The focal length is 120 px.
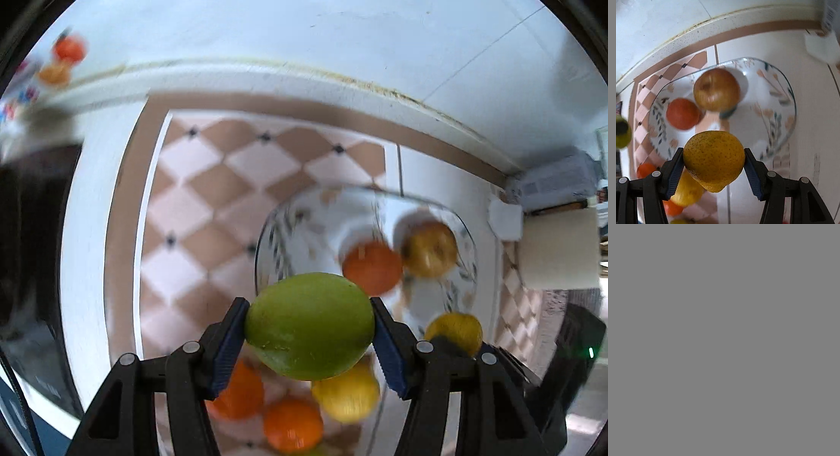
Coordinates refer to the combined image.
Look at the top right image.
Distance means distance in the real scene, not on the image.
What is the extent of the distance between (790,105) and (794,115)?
1.5 cm

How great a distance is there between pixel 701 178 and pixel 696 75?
176mm

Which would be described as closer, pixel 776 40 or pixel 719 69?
pixel 719 69

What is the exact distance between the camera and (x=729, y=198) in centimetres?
16.7

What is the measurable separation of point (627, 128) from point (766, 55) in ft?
0.836

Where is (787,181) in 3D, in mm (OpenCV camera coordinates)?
(44, 47, 67)

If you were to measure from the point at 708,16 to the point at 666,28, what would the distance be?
101 mm

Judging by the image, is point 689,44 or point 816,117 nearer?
point 816,117

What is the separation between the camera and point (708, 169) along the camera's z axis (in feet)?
0.263

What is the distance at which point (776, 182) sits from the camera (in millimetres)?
62

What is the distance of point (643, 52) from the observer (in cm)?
25.4

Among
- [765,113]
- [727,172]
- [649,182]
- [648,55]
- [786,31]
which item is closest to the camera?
[649,182]

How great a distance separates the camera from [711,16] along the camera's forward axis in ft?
0.673

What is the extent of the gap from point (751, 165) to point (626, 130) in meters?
0.151

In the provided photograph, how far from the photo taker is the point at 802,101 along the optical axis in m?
0.167

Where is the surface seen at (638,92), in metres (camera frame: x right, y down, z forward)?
(-0.289, -0.069, 0.310)

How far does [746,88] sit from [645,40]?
283mm

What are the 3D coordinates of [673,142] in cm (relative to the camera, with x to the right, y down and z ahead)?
(-10.6, 5.9, 21.3)

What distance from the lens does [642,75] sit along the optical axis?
0.321m

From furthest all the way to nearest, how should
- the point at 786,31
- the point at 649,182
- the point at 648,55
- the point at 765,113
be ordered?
the point at 648,55
the point at 786,31
the point at 765,113
the point at 649,182

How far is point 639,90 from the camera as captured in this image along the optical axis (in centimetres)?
30.9

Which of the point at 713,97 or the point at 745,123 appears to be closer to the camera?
the point at 713,97

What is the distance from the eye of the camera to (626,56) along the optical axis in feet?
0.767
